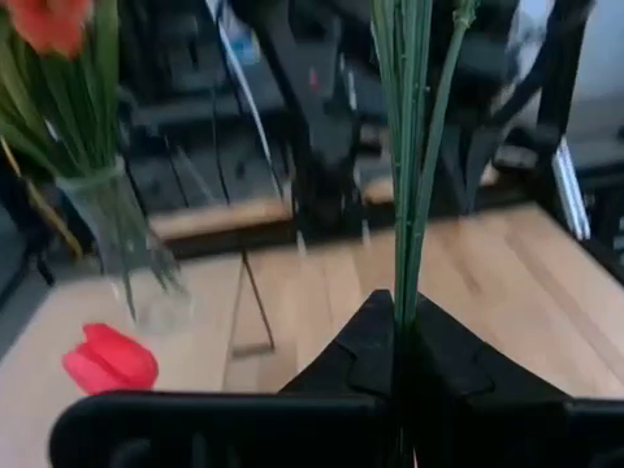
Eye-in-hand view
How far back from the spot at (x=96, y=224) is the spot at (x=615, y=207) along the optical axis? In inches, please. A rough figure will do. The spot at (x=615, y=207) is more remote from the camera than the spot at (x=96, y=224) by 15 inches.
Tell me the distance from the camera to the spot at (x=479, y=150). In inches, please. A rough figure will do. In camera coordinates, the spot at (x=479, y=150) has a depth of 14 inches.
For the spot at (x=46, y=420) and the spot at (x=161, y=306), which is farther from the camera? Ranking the spot at (x=46, y=420) and the spot at (x=161, y=306) by depth, the farther comes out as the spot at (x=161, y=306).
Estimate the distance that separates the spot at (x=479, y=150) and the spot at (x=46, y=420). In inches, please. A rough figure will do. The 3D distance between the spot at (x=479, y=150) and the spot at (x=46, y=420) comes to 15 inches.
